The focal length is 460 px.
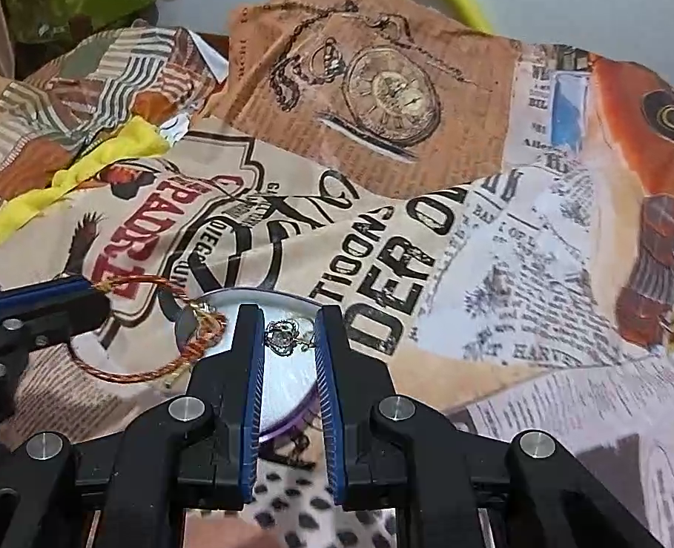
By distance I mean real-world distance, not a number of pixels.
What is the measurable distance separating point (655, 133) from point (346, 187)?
0.424 m

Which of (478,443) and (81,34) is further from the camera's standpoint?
(81,34)

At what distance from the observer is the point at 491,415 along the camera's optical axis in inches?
9.09

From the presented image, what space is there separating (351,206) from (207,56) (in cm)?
62.2

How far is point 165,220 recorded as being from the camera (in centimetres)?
33.3

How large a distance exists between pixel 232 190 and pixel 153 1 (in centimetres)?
148.4

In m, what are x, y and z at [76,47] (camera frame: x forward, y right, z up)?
(0.920, -0.655, 0.562)

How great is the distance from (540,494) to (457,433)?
0.83 inches

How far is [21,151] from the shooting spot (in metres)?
0.634

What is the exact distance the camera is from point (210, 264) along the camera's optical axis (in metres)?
0.313

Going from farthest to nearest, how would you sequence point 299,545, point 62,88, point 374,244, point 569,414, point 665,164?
point 62,88 → point 665,164 → point 374,244 → point 569,414 → point 299,545

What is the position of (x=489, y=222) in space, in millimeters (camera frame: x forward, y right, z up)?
(367, 128, 39)

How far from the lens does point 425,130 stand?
0.520 m

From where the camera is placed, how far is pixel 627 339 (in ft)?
0.952

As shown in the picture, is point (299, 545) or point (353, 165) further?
point (353, 165)

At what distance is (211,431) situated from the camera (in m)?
0.078

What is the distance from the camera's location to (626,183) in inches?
17.03

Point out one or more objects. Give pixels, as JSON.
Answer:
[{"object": "bracelet", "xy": [156, 363]}, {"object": "small silver ring", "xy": [285, 335]}]
